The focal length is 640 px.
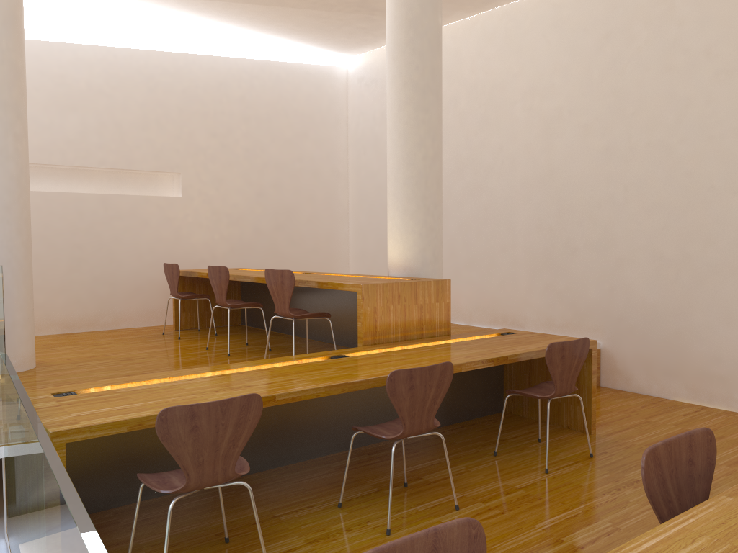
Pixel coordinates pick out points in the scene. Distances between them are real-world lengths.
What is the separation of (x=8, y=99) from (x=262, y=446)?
290 cm

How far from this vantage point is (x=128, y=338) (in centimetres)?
588

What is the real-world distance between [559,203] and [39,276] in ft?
16.1

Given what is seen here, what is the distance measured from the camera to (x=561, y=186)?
5.71 metres

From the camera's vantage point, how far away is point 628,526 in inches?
109

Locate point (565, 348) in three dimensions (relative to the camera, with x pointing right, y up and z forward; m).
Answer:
(1.06, -0.39, 3.45)

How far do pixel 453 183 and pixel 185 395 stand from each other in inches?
185

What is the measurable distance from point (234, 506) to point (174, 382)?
656 millimetres

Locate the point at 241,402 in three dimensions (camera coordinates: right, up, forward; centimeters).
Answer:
(-45, -44, 225)

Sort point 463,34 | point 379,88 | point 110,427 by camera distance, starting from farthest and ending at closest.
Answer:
point 379,88
point 463,34
point 110,427

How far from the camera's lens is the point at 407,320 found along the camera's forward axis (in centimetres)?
413

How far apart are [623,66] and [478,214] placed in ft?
6.38

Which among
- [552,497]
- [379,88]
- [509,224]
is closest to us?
[552,497]

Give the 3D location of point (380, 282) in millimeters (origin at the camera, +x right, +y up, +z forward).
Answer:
(75, -39, 4046)

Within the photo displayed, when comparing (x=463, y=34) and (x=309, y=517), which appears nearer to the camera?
(x=309, y=517)

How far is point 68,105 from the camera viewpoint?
621 centimetres

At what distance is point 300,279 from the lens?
4544mm

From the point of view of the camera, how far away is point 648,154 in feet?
16.6

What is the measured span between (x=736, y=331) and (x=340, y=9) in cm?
457

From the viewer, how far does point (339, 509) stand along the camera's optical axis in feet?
9.70

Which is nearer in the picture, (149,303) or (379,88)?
(149,303)

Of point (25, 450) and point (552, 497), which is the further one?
point (552, 497)

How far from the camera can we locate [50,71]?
20.0 ft
